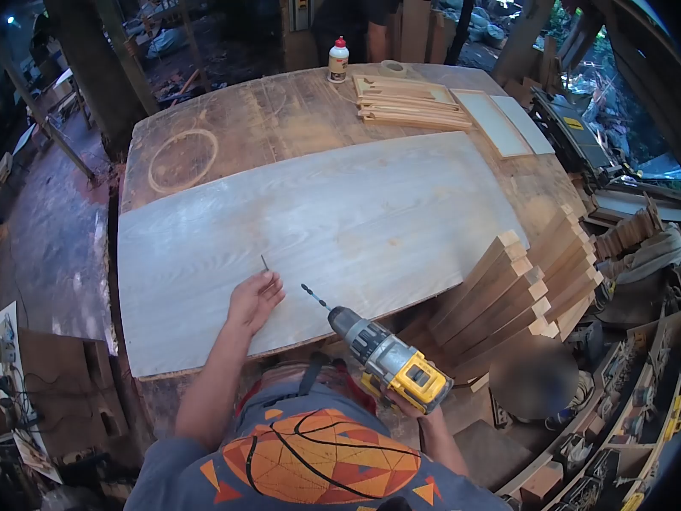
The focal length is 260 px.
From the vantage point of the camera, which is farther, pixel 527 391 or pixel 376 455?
pixel 527 391

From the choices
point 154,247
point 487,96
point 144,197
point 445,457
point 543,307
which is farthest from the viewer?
point 487,96

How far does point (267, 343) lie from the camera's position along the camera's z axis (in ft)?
1.77

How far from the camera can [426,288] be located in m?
0.62

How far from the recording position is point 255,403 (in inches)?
18.95

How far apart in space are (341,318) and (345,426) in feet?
0.53

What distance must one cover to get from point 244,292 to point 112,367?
1598 mm

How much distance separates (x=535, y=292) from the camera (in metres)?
0.44

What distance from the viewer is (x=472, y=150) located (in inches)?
31.52

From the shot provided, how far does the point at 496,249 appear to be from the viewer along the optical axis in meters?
0.49

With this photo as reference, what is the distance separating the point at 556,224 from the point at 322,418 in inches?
30.45

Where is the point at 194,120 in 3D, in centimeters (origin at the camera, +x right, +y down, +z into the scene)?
(-52.6, -49.1, 75.0)

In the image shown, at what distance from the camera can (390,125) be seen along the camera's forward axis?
783 millimetres

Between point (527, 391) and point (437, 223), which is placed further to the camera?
point (527, 391)

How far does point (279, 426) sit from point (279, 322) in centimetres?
26.8

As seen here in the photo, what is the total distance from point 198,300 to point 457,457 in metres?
0.64

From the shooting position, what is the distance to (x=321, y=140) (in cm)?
74.2

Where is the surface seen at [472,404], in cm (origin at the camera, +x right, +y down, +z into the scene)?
(82.1, 91.6, 128.2)

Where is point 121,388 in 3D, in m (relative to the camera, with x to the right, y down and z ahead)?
(-1.380, 0.866, 1.067)

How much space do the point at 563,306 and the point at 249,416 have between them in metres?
1.05

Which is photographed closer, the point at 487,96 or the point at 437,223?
the point at 437,223

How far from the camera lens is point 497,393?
127.6 centimetres

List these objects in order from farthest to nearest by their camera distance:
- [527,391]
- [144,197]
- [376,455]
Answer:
[527,391] → [144,197] → [376,455]
